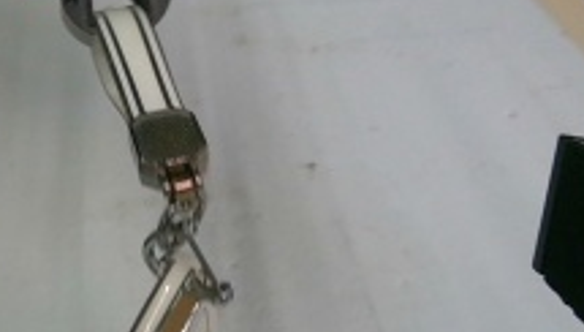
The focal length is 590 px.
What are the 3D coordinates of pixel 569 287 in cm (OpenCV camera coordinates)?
(4.1, 1.8, 9.8)

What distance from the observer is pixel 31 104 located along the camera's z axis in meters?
0.37

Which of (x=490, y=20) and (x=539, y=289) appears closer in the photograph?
(x=539, y=289)

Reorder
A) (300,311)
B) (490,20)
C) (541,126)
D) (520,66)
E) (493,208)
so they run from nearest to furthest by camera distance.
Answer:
(300,311)
(493,208)
(541,126)
(520,66)
(490,20)

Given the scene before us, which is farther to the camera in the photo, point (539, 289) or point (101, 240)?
point (539, 289)

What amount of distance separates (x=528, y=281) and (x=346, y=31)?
0.23 m

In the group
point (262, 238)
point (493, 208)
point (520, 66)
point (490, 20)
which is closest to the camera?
point (262, 238)

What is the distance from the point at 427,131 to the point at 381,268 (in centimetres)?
11.7

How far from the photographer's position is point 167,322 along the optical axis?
14.0 centimetres

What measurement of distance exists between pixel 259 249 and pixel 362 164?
94mm

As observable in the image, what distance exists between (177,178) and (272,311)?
19.5 cm

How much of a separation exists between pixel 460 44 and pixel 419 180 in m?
0.15

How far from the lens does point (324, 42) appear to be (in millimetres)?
458

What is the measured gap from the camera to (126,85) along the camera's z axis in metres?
0.15

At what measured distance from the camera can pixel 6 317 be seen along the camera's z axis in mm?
274

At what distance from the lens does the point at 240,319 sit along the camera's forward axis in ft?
0.98

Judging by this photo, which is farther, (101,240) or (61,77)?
(61,77)

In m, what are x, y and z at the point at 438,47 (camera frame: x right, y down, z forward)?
(0.111, -0.092, 0.476)

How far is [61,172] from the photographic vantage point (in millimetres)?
336

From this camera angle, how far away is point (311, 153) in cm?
38.1

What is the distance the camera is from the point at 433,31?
48.9 centimetres

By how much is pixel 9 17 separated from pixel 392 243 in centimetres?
32.1

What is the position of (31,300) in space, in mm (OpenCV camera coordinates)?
(-130, 68, 282)
